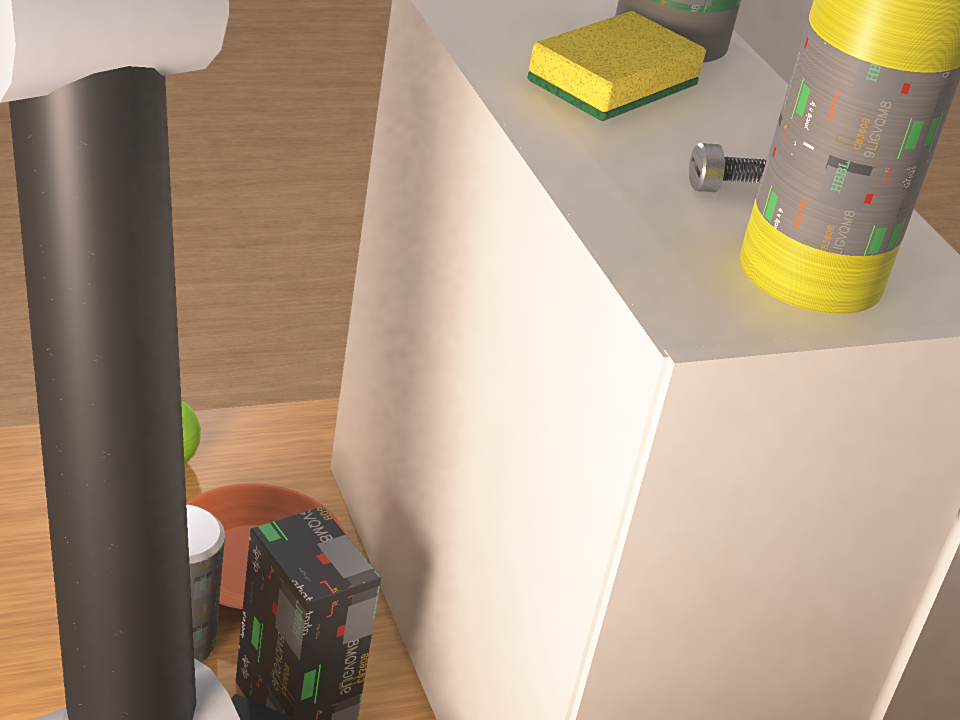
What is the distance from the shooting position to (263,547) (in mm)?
1190

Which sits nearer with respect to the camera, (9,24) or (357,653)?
(9,24)

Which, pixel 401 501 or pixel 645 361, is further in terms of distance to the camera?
pixel 401 501

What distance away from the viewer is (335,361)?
296.4 centimetres

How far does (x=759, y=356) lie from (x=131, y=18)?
0.38m

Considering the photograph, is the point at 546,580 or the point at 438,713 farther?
the point at 438,713

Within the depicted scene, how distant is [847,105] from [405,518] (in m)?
0.58

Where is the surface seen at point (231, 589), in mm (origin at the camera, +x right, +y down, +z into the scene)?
(-207, 191, 1372)

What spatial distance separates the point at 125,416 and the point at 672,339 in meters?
0.30

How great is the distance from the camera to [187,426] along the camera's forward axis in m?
1.46

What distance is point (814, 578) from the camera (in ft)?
3.43

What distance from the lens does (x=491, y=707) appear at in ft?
3.87

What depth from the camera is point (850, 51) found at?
0.87 m

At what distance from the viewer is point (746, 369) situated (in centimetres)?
90.8

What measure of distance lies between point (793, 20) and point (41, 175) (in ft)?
2.38

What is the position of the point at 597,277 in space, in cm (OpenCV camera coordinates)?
(6.8, -4.8, 95.8)

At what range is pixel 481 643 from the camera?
1.19 m
